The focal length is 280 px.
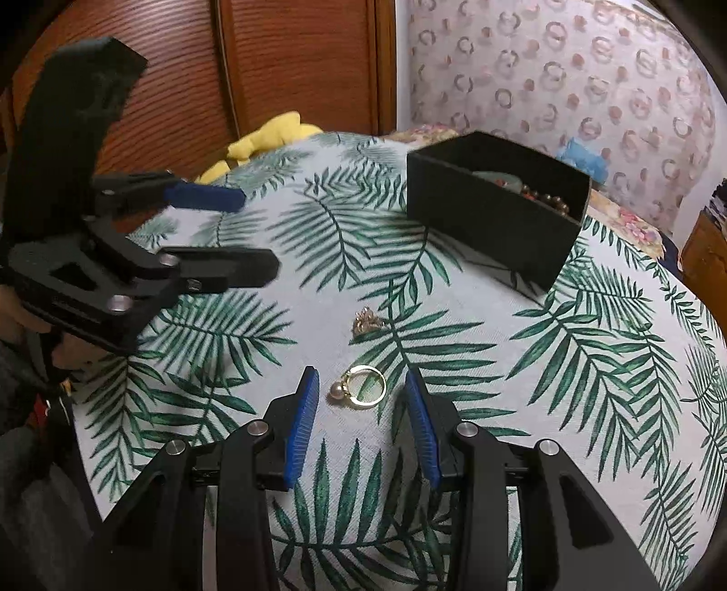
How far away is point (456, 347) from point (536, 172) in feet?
0.66

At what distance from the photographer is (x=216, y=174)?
0.54m

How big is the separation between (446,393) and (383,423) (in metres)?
0.03

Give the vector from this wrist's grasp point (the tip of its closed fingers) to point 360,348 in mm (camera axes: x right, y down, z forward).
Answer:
(-2, -15, 16)

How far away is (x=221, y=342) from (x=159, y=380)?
0.165 ft

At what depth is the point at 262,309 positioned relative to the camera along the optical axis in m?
0.17

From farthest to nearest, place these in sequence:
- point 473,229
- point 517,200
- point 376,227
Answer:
point 376,227 > point 473,229 > point 517,200

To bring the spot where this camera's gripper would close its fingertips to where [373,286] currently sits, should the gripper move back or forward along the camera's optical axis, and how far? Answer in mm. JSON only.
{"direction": "forward", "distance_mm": 43}

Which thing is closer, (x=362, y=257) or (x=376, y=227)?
(x=362, y=257)

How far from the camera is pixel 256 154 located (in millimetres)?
587

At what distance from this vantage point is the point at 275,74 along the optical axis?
68.2 cm

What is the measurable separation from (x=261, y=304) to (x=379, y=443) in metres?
0.11

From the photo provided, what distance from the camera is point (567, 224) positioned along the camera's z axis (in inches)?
4.81

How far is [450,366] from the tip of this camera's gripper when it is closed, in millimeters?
44

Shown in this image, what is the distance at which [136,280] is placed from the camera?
2.85 inches

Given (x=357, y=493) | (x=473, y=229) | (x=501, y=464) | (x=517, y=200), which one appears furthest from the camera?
(x=473, y=229)

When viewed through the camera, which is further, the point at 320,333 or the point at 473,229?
the point at 473,229

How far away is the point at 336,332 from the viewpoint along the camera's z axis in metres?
0.15

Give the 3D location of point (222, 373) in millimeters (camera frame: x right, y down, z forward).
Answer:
(-77, 37, 139)

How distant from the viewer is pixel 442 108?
1690mm

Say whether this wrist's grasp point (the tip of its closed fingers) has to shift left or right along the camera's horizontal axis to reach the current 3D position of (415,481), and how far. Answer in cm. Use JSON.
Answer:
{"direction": "right", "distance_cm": 2.1}

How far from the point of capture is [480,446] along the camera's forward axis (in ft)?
0.23

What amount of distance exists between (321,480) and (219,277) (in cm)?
9.3

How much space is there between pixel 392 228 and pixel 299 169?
0.17 m

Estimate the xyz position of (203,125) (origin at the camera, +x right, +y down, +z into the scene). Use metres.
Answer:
(-0.508, -0.583, 0.651)

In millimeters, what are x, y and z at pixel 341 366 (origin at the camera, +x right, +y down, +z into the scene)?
(-11, 30, 139)

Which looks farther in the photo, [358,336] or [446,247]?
[446,247]
